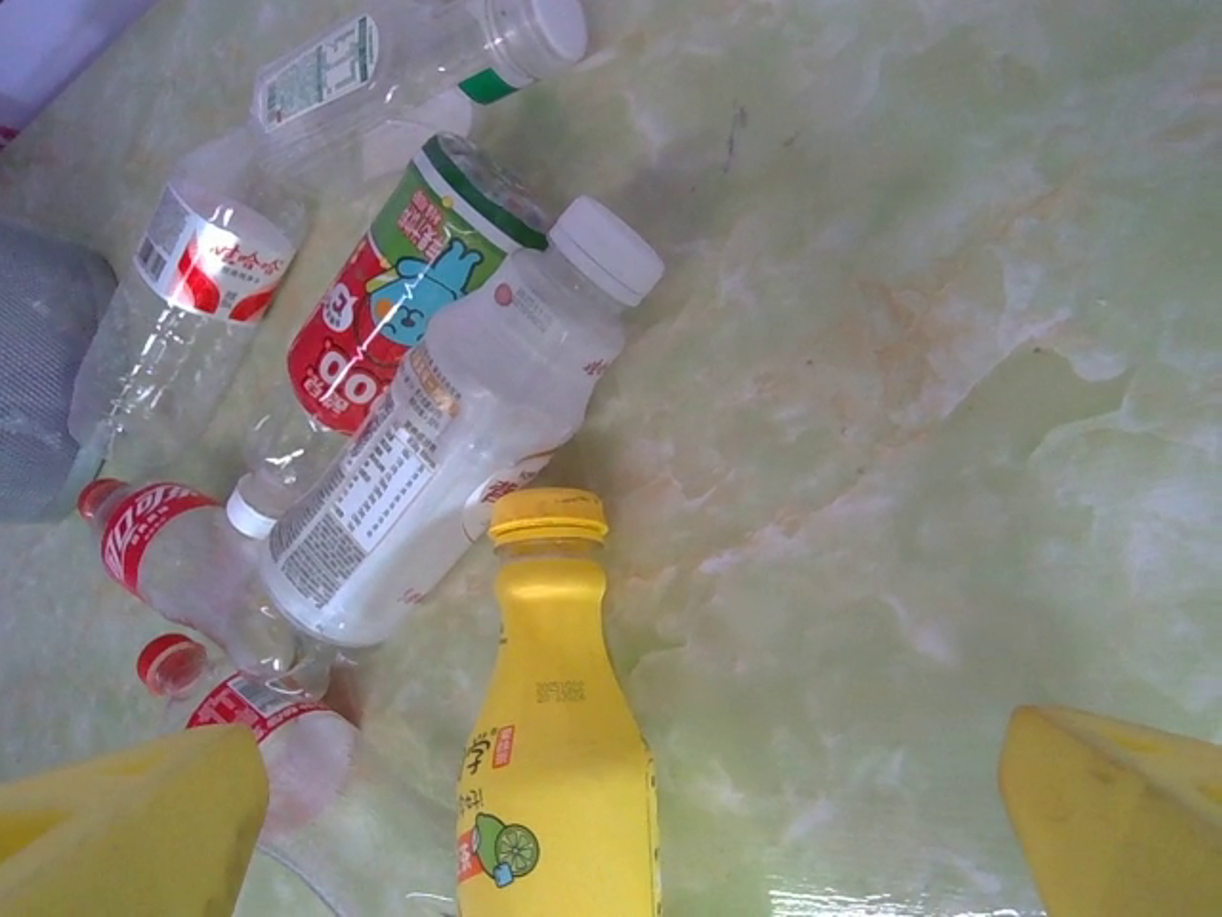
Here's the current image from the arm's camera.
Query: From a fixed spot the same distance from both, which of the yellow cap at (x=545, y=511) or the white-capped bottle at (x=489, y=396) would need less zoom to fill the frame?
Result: the white-capped bottle
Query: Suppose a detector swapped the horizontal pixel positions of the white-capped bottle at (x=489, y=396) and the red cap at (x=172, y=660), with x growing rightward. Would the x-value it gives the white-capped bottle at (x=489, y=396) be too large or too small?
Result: too small
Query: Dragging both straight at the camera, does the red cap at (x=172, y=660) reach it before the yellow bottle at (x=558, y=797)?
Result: no
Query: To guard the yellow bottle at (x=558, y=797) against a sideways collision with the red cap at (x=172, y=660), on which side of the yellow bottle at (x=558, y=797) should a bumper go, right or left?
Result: left
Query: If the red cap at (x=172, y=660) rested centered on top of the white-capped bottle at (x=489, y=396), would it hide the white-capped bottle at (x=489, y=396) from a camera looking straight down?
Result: no
